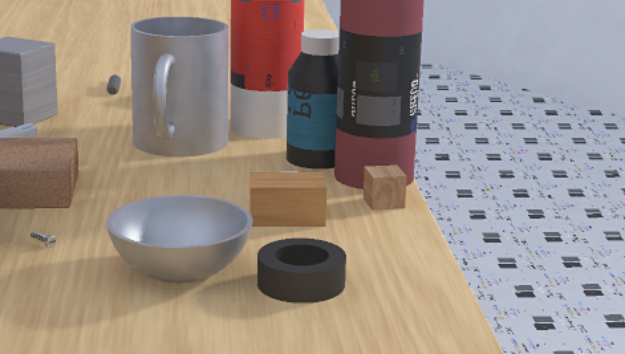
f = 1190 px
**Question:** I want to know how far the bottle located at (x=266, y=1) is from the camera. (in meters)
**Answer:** 0.944 m

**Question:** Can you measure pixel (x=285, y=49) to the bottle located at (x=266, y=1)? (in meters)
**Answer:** 0.043 m

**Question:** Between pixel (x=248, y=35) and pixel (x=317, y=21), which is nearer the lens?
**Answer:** pixel (x=248, y=35)

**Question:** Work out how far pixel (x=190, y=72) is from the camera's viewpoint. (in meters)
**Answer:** 0.910 m

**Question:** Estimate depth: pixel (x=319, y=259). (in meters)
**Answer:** 0.720 m

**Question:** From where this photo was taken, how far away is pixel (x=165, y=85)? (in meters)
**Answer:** 0.879 m

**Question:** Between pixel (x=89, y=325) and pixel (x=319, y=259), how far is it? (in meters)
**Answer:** 0.144 m

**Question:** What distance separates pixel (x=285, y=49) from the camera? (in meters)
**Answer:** 0.961 m

